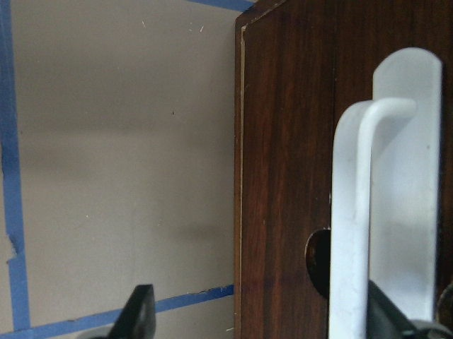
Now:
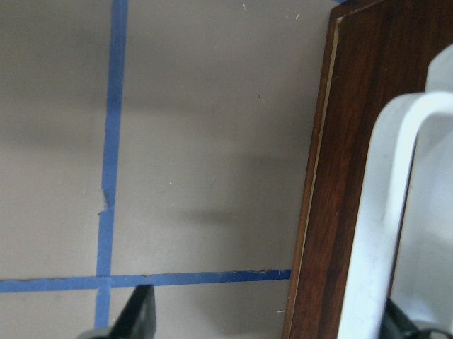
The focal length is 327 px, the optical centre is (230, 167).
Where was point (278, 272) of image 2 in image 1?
[220, 289]
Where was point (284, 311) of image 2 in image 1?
[233, 328]
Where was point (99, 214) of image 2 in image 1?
[7, 262]
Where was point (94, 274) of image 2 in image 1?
[11, 329]
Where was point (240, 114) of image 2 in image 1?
[155, 134]
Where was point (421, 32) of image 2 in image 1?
[310, 35]
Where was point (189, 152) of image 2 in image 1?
[104, 181]
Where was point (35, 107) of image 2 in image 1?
out of view
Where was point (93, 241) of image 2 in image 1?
[5, 293]
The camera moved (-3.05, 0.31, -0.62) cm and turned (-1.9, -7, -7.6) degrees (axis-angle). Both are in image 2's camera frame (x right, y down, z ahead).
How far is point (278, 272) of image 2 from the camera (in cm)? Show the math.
Match in image 1: (220, 289)
Lens distortion: small
With the camera's turn undone = (220, 289) rotated by (1.9, 7, 7.6) degrees = (245, 277)
Shift in x = 245 − 278 = -33 px
Pixels from centre = 245 − 230 = 15 px
Depth = (focal length × move right − pixels from centre × move ahead) ÷ shift = (327 × (-3.05) − 15 × (-0.62)) ÷ (-33) = (-997.35 − (-9.3)) ÷ (-33) = -988.05 ÷ (-33) = 29.9 cm
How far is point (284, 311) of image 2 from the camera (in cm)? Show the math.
Match in image 1: (233, 328)
Lens distortion: small
With the camera's turn undone = (233, 328) rotated by (1.9, 7, 7.6) degrees = (252, 317)
Shift in x = 252 − 284 = -32 px
Pixels from centre = 252 − 230 = 22 px
Depth = (focal length × move right − pixels from centre × move ahead) ÷ shift = (327 × (-3.05) − 22 × (-0.62)) ÷ (-32) = (-997.35 − (-13.64)) ÷ (-32) = -983.71 ÷ (-32) = 30.7 cm
